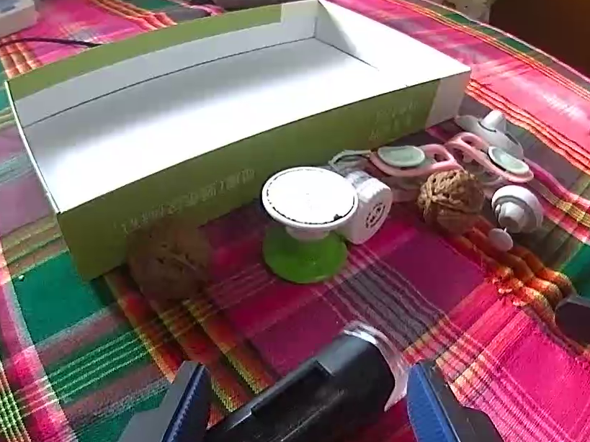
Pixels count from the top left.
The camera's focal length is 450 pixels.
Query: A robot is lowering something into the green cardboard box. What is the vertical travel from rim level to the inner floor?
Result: 0.035 m.
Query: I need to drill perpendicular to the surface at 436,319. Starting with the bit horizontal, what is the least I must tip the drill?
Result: 90°.
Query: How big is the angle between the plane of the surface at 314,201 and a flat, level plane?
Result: 0°.
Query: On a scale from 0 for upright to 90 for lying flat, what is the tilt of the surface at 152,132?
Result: 89°.
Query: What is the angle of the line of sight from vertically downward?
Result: 46°.
